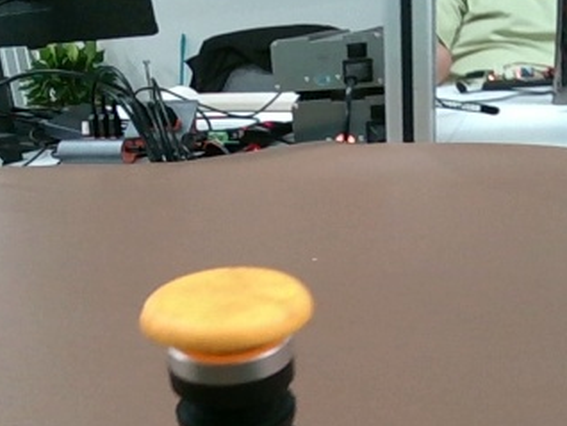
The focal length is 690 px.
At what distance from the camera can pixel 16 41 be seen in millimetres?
1078

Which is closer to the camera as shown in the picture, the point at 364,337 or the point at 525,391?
the point at 525,391

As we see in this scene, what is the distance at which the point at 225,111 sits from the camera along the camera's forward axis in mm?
1209

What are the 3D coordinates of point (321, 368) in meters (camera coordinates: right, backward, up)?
(0.015, -0.269, -0.062)

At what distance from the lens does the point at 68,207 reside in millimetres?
576

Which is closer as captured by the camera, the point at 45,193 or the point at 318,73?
the point at 45,193

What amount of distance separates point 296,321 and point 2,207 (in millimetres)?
522

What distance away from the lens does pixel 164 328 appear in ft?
0.46

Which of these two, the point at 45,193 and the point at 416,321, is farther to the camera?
the point at 45,193

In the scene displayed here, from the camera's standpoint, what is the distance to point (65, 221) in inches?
20.85

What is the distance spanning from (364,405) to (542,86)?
102.5 centimetres

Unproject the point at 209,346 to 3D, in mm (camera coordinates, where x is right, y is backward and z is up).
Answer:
(-15, -135, -27)

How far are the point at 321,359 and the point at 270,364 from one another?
13.9 cm

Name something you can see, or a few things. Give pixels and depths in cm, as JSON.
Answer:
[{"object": "seated man", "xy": [501, 27], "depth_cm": 147.7}]

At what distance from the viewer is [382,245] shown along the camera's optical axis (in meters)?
0.41

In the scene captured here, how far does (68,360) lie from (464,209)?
11.19 inches

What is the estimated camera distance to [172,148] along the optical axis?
0.77 metres

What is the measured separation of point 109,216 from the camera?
0.54 meters
